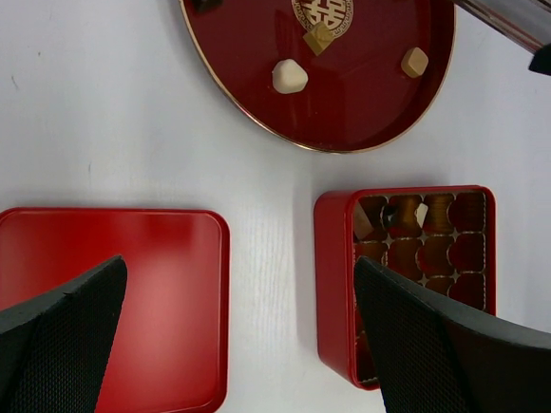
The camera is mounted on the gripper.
Question: To get the red lid at pixel 167,366 over to the red box at pixel 454,243, would it have to go right or left in the image?
Answer: Right

Question: Picture the gripper moving 20 centimetres forward the way it points: would its fingertips end up short of the red box at pixel 454,243?
Answer: Nope

Question: do the fingertips overshoot the red lid at pixel 167,366 when the gripper goes 1 centimetre forward?
Answer: Nope

